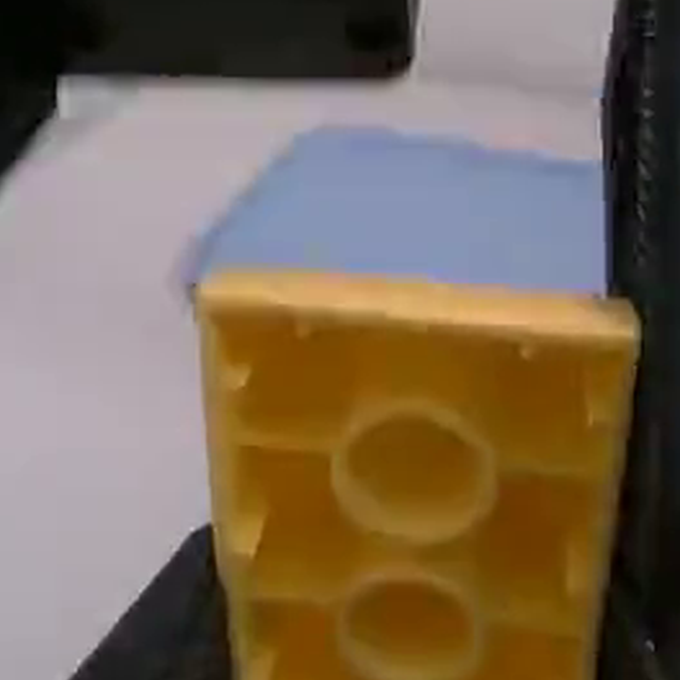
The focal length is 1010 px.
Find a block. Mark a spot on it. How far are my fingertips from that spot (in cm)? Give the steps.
Where the fingertips would meet: at (413, 576), depth ≈ 9.5 cm
Block: at (418, 439), depth ≈ 7.6 cm
Ahead = object depth − fingertip depth = 7.6 − 9.5 = -1.9 cm
Right of the fingertips ≈ 0.0 cm
Down from the fingertips ≈ -1.7 cm
Straight-line distance = √(ahead² + right² + down²) = √((-1.9)² + 0.0² + (-1.7)²) = 2.5 cm
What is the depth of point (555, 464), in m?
0.07
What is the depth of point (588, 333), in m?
0.07
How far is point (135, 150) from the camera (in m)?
0.78
